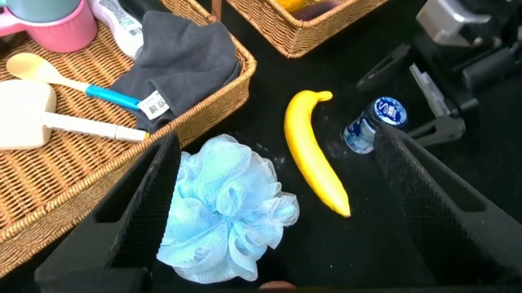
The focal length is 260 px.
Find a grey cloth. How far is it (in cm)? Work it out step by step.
Position in the image: (185, 66)
Edge pixels: (119, 92), (222, 24)
Apparent size = √((222 - 119)² + (92 - 24)²) = 123 px
Physical size ≈ 16.1 cm
Distance from the camera = focal length × physical size / apparent size = 260 × 16.1 / 123 = 34.0 cm
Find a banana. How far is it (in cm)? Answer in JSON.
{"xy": [314, 167], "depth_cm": 32.9}
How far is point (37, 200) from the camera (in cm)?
28.7
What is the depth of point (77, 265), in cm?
6.3
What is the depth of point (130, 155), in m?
0.26
